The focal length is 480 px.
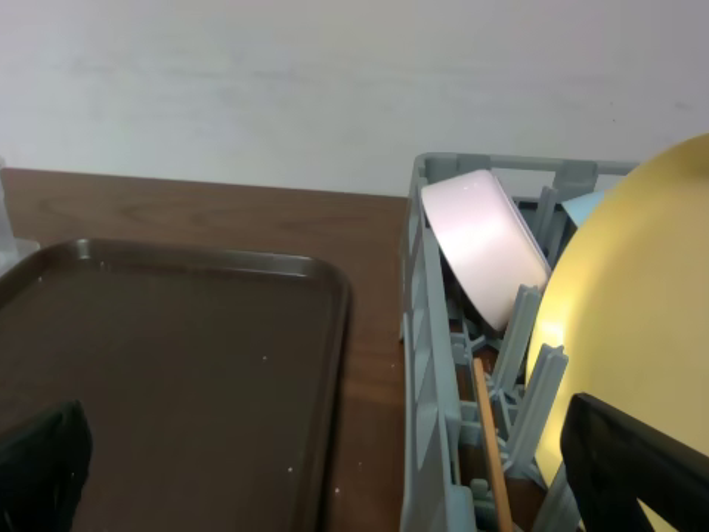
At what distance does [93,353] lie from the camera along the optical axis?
0.336 meters

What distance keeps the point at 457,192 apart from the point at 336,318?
0.449 ft

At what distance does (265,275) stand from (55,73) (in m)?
0.405

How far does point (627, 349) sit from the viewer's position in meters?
0.268

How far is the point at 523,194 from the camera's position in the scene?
49.5 cm

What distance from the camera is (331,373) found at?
33.0cm

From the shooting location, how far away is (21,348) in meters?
0.335

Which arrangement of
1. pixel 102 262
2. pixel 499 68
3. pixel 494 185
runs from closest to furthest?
pixel 494 185, pixel 102 262, pixel 499 68

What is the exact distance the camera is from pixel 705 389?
22.5 cm

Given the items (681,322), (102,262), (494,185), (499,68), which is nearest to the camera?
(681,322)

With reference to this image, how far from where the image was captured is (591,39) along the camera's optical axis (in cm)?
51.0

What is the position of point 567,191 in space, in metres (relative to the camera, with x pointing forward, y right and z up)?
(0.454, 0.194, 0.068)

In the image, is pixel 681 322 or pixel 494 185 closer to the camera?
pixel 681 322

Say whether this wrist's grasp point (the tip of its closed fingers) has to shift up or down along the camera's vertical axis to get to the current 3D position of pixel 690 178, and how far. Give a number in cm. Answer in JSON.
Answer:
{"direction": "up", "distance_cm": 7.8}

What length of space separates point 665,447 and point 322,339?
0.302 meters

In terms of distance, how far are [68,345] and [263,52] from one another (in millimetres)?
377

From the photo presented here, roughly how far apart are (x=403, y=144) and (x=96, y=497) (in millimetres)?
470

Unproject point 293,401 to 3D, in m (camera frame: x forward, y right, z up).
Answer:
(0.314, -0.041, -0.089)

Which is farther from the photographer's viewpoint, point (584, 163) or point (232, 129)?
point (232, 129)

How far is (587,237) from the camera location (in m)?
0.296

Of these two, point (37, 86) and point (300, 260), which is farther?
point (37, 86)

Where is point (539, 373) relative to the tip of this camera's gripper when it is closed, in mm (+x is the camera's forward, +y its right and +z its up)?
(144, 97, -17)

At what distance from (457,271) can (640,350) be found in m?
0.104

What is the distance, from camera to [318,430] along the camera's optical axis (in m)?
0.292

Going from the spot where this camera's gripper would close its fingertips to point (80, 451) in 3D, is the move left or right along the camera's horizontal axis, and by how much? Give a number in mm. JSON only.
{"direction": "left", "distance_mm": 46}

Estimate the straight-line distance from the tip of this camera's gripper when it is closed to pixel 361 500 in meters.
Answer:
0.187

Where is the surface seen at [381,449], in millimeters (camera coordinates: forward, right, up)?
(287, 16, -109)
